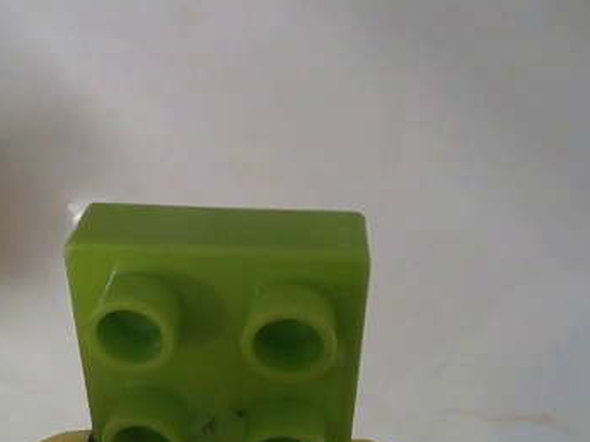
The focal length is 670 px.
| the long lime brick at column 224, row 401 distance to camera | 77 mm. |
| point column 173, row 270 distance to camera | 69 mm. |
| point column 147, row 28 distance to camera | 178 mm. |
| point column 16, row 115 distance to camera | 187 mm. |
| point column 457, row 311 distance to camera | 203 mm. |
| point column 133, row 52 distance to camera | 180 mm. |
